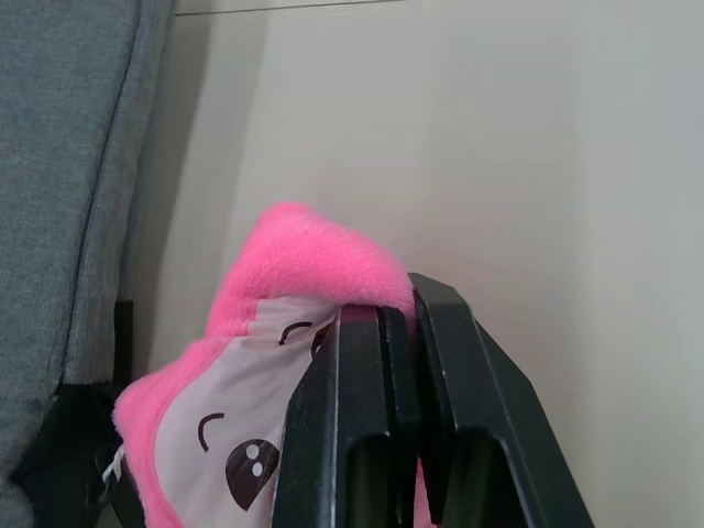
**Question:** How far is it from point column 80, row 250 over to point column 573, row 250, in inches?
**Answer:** approx. 6.8 inches

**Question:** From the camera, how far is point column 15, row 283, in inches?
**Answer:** approx. 5.6 inches

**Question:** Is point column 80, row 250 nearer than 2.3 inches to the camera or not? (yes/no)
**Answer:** no

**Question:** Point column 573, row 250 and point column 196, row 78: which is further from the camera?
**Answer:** point column 196, row 78

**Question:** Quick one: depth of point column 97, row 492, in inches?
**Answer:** approx. 5.1 inches

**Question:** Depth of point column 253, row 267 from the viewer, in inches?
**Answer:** approx. 4.0 inches

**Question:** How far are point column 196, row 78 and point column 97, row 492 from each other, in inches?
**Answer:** approx. 7.2 inches

